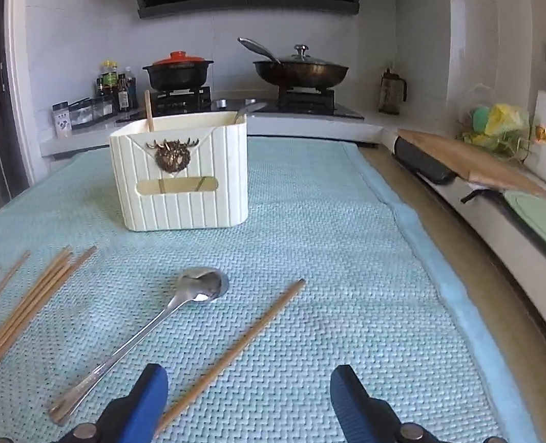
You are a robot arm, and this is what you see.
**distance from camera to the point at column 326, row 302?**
~27.0 centimetres

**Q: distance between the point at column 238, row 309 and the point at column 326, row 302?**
~7.8 centimetres

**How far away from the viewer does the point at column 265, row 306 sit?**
~26.0 centimetres

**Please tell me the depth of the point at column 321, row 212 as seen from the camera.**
~42.2 centimetres

